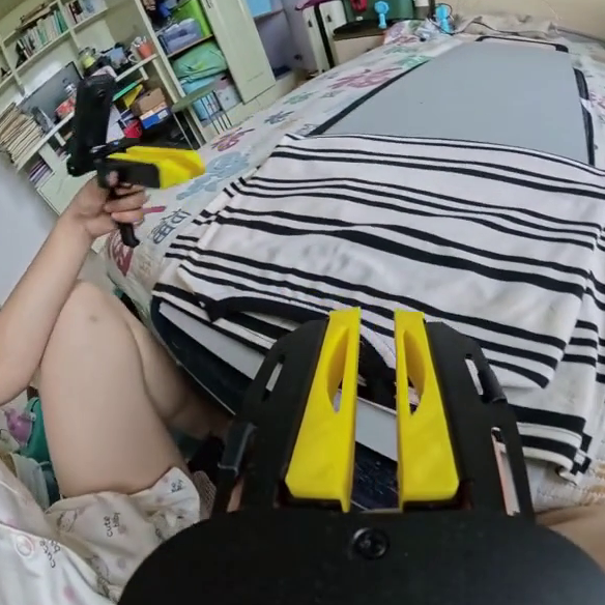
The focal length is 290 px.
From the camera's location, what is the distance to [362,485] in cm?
27.6

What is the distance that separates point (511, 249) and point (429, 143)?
327 millimetres

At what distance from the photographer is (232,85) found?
320.6 centimetres

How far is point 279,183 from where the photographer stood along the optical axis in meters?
0.60

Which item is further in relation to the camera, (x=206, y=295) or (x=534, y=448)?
(x=206, y=295)

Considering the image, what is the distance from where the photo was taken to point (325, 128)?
0.79 meters

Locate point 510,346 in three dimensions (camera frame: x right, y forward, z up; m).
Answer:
(0.224, 0.260, -0.047)

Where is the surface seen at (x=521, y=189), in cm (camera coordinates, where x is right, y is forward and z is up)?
(35.5, 37.6, 20.3)

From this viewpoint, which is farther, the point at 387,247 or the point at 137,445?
the point at 137,445

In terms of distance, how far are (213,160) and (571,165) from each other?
1074 millimetres

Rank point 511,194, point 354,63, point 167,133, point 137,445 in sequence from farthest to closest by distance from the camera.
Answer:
point 167,133 → point 354,63 → point 137,445 → point 511,194

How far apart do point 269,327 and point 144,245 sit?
597 mm

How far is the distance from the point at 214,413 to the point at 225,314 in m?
0.54

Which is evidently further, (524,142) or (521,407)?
(524,142)

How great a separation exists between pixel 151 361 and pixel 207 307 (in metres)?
0.39

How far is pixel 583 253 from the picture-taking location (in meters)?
0.27

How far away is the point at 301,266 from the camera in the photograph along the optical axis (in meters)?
0.44

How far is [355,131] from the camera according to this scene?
708 mm

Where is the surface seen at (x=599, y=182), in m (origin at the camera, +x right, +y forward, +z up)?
(0.497, 0.306, 0.230)

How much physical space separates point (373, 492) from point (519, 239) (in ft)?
1.27

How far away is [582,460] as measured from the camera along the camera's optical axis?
0.19 m

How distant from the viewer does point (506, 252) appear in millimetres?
328

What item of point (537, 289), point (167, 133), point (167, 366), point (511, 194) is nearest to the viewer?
point (537, 289)
